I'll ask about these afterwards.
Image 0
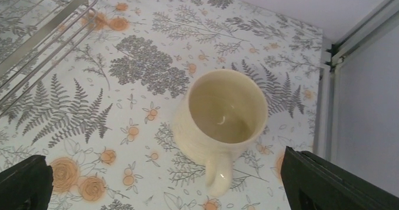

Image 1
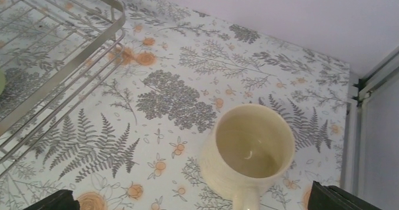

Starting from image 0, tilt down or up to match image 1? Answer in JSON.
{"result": "up"}
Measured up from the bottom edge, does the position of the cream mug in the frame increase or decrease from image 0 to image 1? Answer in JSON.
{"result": "decrease"}
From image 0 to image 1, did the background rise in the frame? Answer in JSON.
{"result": "no"}
